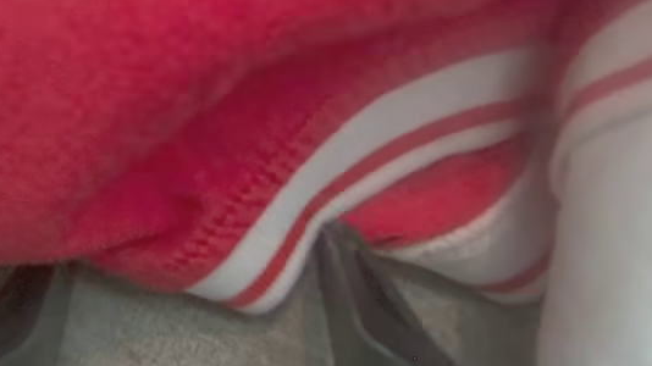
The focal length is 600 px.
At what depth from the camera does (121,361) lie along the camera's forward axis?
94 mm

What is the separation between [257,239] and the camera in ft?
0.305

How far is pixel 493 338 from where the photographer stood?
0.112 metres

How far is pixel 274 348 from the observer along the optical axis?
102 millimetres

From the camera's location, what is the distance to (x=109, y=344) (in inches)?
3.73

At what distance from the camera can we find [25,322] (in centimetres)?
7.7

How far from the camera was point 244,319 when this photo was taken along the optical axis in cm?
10.3

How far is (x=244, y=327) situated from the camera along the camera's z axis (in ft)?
0.337
